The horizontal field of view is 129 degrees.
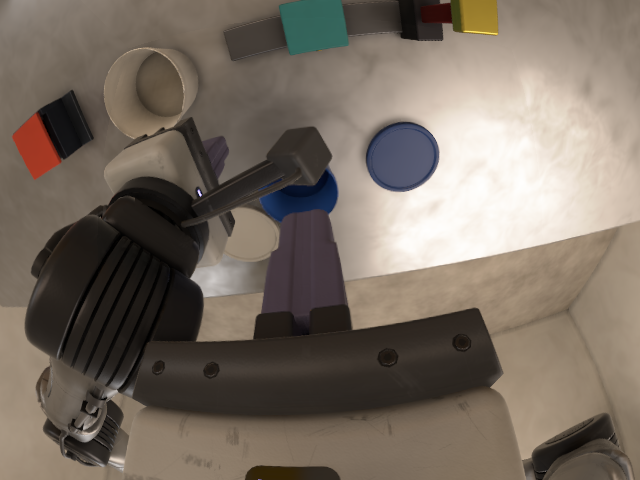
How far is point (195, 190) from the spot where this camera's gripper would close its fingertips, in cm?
8.8

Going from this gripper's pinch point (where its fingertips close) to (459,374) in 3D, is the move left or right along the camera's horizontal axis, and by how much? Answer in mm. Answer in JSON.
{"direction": "right", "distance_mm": 34}

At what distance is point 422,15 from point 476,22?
0.083 m

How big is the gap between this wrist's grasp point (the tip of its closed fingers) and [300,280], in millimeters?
43

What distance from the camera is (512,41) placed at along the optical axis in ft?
0.724

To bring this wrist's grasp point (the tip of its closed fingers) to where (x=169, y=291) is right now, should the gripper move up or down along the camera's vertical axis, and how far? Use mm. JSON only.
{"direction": "down", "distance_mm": 20}

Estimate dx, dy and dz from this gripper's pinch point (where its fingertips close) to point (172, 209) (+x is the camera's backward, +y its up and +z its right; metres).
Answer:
(-0.009, 0.018, -0.077)

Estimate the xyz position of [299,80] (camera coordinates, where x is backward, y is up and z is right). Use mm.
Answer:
(-269, 170, -22)

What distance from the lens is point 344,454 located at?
43mm

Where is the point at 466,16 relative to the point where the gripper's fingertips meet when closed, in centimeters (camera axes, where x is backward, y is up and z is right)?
(1.7, 13.4, 9.0)

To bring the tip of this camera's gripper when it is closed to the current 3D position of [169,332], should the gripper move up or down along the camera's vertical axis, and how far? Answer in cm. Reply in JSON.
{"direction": "down", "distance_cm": 3.6}

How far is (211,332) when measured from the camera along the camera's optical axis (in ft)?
6.754

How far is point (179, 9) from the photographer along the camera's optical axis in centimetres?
20.1

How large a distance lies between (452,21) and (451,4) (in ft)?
0.039

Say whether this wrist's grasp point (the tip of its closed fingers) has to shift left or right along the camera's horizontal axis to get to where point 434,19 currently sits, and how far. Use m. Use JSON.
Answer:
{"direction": "right", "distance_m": 0.091}

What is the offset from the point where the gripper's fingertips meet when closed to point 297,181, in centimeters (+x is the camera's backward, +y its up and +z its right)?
(-1.7, 3.3, -0.9)

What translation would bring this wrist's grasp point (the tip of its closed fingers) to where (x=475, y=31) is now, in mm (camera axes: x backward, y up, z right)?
(11, 128, 98)

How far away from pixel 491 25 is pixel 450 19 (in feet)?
0.106

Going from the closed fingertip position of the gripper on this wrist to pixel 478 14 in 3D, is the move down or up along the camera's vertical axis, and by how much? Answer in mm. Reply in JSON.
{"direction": "up", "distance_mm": 137}

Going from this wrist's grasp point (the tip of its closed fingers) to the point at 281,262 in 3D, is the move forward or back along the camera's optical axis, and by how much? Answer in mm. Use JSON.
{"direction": "back", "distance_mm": 35}
